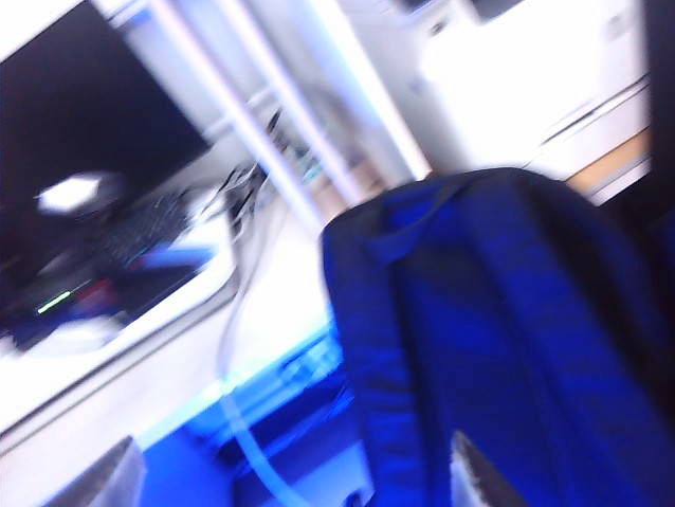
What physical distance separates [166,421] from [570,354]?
0.489m

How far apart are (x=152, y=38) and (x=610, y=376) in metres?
1.054

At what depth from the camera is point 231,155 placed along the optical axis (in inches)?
43.68

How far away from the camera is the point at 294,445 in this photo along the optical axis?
152.8 centimetres

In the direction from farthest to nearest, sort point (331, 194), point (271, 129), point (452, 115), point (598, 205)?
1. point (271, 129)
2. point (331, 194)
3. point (452, 115)
4. point (598, 205)

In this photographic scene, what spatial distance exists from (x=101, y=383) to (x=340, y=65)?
0.607 meters

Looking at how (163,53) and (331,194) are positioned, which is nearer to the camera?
(331,194)

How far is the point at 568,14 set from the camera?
1.717ft

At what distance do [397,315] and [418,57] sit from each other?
0.278 meters

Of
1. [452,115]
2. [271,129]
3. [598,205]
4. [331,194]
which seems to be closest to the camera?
[598,205]

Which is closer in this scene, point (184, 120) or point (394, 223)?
point (394, 223)

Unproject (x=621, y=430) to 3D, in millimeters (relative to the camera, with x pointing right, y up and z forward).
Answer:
(236, -147, 399)

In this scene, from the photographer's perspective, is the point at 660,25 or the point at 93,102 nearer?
the point at 660,25

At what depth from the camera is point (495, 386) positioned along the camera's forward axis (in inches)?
18.08

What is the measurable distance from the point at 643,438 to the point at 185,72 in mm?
1057

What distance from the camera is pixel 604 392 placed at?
39.9 centimetres

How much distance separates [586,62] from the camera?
55.3 cm

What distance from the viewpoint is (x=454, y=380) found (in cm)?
47.7

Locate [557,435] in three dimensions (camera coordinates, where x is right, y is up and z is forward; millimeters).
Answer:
(198, -164, 434)

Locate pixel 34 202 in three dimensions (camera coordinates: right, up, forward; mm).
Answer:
(-258, 43, 415)

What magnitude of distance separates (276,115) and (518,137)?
607 millimetres

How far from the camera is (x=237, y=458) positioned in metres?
1.540

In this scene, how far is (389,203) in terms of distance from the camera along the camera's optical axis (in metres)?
0.471
